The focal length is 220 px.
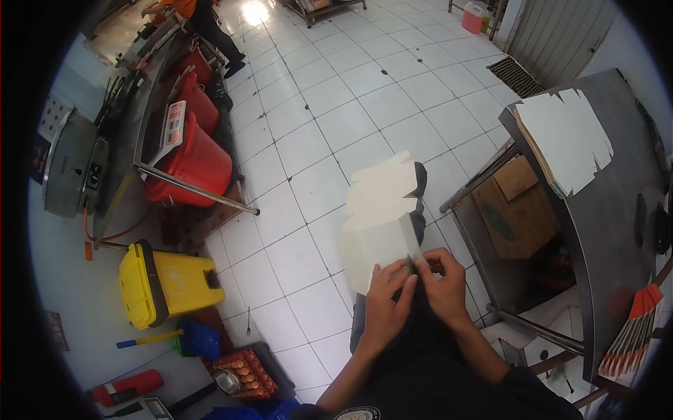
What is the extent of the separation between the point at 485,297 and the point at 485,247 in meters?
0.305

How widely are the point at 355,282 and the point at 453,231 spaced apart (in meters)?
0.747

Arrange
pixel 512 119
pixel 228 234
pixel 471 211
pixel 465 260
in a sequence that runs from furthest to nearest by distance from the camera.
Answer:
pixel 228 234 > pixel 465 260 > pixel 471 211 > pixel 512 119

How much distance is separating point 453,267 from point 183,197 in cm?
136.0

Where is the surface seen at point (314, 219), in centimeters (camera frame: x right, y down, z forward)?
(-24.4, 5.9, 113.6)

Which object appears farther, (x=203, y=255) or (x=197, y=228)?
(x=203, y=255)

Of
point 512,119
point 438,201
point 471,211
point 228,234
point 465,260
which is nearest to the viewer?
point 512,119

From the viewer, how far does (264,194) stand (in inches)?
47.89

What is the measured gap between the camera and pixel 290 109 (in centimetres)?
133.6

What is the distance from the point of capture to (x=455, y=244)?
987mm

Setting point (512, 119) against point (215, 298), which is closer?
point (512, 119)

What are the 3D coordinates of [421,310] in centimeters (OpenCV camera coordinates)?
(13.4, 22.5, 42.2)

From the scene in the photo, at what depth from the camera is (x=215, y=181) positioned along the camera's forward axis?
0.982 meters

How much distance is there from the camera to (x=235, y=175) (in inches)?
44.51

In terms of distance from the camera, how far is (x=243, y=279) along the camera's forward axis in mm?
1137

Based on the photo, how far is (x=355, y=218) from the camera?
1.450ft

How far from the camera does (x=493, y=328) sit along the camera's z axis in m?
0.742

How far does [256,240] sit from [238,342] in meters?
0.722

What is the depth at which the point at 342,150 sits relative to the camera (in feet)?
3.916

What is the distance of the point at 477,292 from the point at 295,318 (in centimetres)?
98.8

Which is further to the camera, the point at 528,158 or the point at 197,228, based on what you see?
the point at 197,228

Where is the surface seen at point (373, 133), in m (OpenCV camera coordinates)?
(0.075, -0.439, 1.205)

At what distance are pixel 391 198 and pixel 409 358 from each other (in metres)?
0.355
